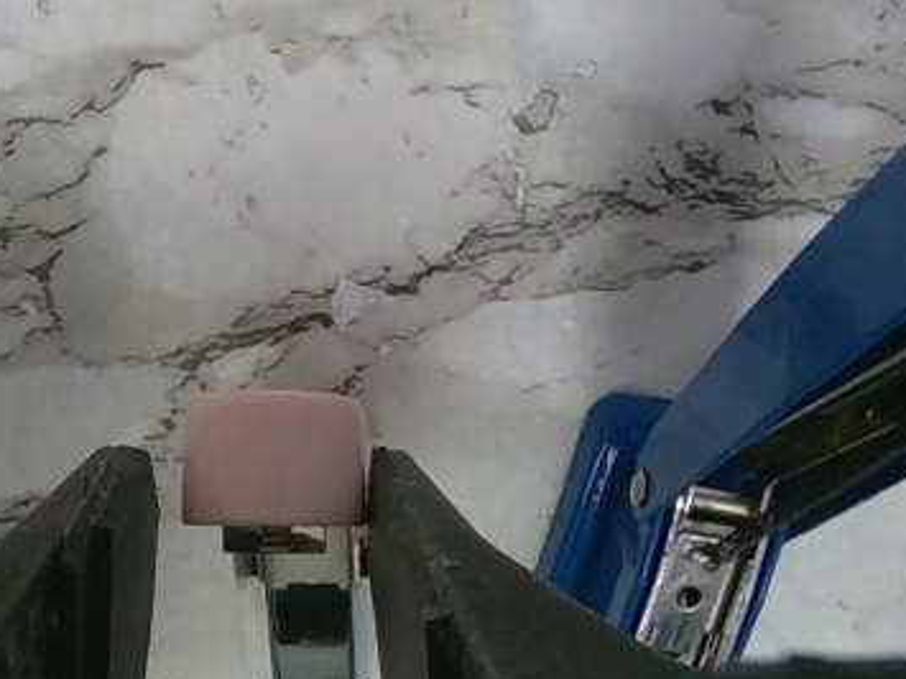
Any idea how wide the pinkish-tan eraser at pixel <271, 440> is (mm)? 21 mm.
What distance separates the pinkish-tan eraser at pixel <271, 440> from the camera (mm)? 126 mm.
